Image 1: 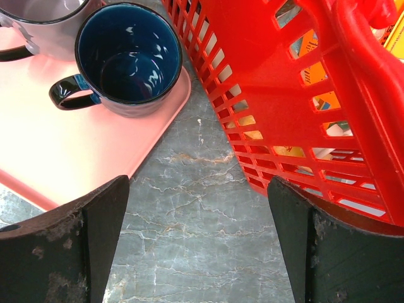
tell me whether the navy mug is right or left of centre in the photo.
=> Left
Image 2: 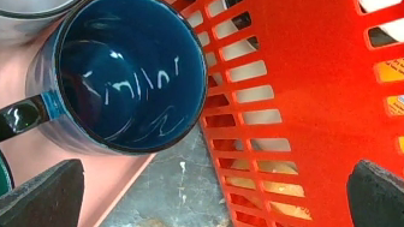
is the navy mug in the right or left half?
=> Left
